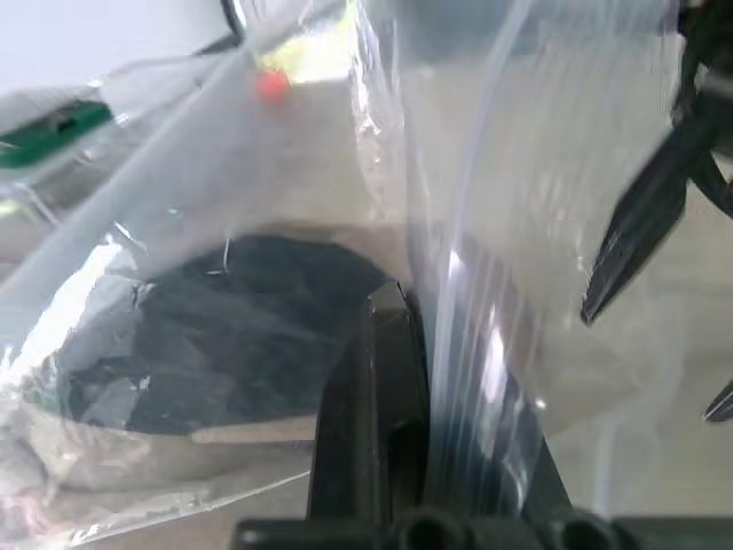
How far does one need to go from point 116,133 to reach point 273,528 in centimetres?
41.7

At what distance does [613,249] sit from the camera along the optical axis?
0.150 m

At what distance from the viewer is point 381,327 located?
7.1 cm

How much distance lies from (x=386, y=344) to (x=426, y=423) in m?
0.013

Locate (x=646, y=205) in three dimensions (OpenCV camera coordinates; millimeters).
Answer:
(91, -24, 144)

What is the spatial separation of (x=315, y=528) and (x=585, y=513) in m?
0.031

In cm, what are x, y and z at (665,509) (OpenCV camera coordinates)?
(10.2, 7.8, 15.1)

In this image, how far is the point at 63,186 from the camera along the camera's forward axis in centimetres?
34.6

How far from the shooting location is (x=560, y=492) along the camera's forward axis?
0.061 meters

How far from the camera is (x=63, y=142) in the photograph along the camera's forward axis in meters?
0.361

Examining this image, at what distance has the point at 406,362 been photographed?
0.065 meters

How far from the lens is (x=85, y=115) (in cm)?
37.9

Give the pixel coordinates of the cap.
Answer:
[230,325]

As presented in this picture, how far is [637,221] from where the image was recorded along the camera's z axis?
0.145 meters
